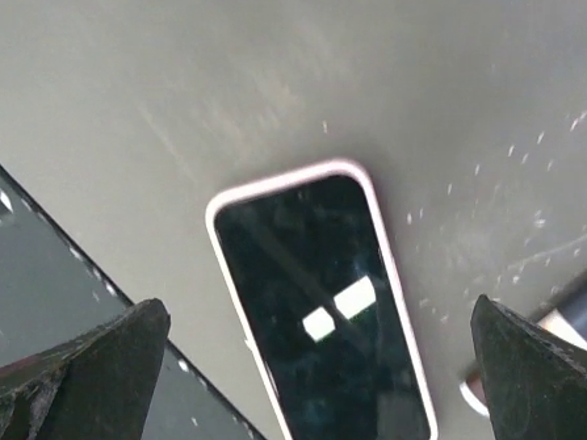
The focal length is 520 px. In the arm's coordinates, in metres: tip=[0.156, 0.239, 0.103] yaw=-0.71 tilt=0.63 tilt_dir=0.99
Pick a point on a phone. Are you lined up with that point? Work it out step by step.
Phone: at (298, 235)
Where the gripper would land, going straight down: (337, 241)
Gap right in the picture ≈ -0.018 m
Gap up in the picture ≈ 0.002 m
Picture right, in the arm's axes = (cos(yaw), sin(yaw)) = (cos(-0.71), sin(-0.71)) = (0.758, -0.652)
Picture up, in the arm's axes = (-sin(yaw), cos(yaw)) = (0.652, 0.758)
Move = gap right × picture right + gap up × picture up = -0.018 × (0.758, -0.652) + 0.002 × (0.652, 0.758) = (-0.012, 0.013) m
New position = tip + move = (0.156, 0.239) + (-0.012, 0.013) = (0.144, 0.252) m
Length of the move = √((-0.012)² + 0.013²) = 0.018 m
Lined up (within 0.02 m)? 0.018 < 0.02, so yes
